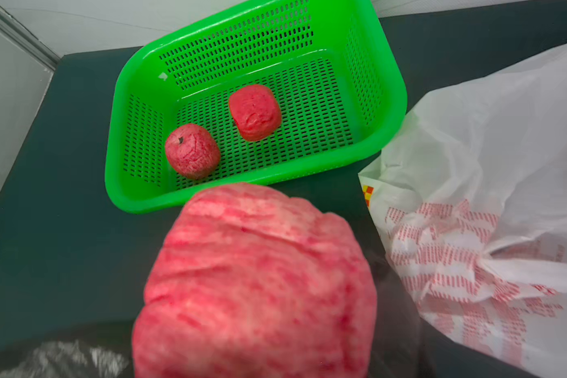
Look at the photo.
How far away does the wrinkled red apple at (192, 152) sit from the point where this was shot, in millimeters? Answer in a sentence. The wrinkled red apple at (192, 152) has a depth from the camera of 373 mm.
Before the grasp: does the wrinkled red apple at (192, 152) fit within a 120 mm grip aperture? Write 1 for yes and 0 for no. 1
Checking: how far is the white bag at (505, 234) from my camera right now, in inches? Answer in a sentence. The camera sees the white bag at (505, 234) at a depth of 9.0 in.
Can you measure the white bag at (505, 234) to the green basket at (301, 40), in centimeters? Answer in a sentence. Measured point to point, the white bag at (505, 234) and the green basket at (301, 40) are 34.6 cm apart.
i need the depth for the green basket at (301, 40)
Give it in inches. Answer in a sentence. Seen from the camera, the green basket at (301, 40) lies at a depth of 16.9 in.
